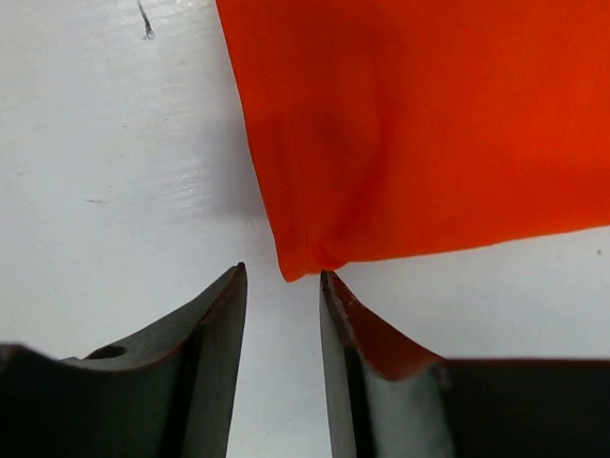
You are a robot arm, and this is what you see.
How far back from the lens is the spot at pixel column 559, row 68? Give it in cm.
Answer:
Roughly 17.1 cm.
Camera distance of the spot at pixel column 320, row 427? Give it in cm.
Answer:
Roughly 25.6 cm.
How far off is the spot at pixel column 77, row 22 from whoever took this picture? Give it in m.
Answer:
Roughly 0.149 m.
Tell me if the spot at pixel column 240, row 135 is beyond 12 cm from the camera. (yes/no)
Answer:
Yes.
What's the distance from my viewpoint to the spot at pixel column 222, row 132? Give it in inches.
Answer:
Roughly 6.8 in.
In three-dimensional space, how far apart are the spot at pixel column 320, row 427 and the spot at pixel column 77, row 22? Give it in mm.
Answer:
Roughly 243 mm.
